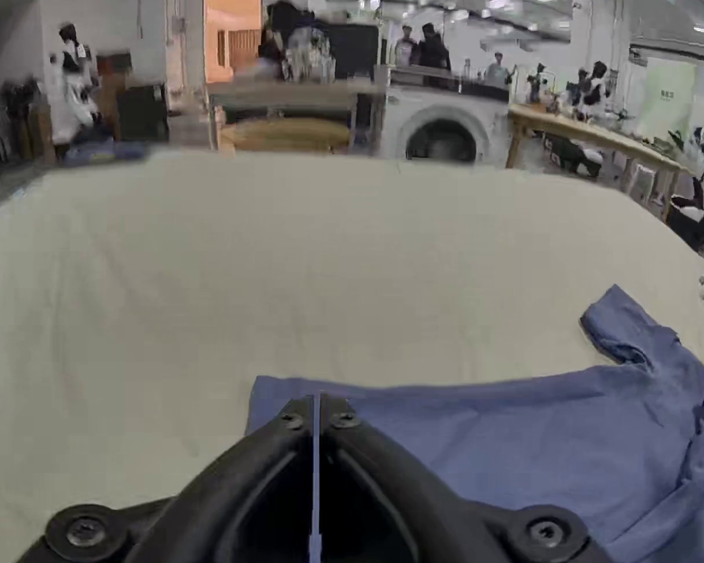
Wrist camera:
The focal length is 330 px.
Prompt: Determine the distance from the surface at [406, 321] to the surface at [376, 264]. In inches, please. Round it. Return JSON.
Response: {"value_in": 4}

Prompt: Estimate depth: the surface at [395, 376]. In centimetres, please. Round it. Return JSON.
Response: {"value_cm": 32}

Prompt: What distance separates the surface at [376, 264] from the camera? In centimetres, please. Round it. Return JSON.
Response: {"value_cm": 47}

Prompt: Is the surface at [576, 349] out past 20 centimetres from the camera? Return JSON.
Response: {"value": true}

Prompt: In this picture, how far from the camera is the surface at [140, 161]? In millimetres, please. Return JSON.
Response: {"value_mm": 726}

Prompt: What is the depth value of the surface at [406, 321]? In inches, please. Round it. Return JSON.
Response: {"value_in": 15}

